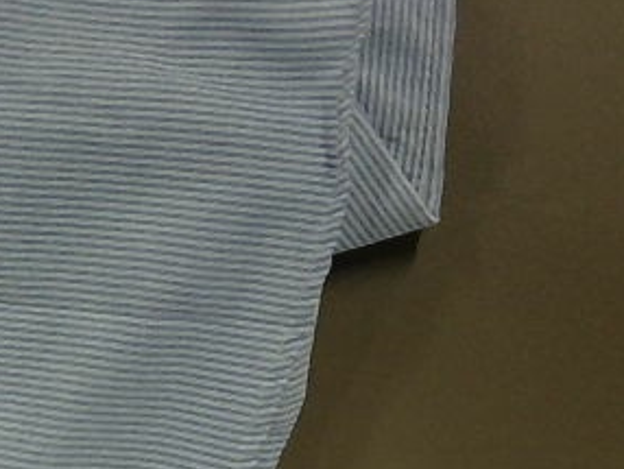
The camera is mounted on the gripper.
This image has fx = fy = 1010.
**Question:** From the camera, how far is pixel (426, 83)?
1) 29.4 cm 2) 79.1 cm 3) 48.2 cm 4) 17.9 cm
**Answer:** 1

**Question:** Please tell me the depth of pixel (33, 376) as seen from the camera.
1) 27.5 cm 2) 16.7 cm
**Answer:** 1

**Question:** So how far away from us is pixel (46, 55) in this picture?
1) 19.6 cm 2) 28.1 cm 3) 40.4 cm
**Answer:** 2

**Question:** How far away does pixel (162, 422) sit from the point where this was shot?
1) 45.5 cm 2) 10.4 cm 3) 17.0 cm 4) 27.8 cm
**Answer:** 4

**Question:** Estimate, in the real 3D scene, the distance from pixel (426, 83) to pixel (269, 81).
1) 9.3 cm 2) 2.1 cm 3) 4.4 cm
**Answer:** 3

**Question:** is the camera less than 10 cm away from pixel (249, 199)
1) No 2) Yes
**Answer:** 1

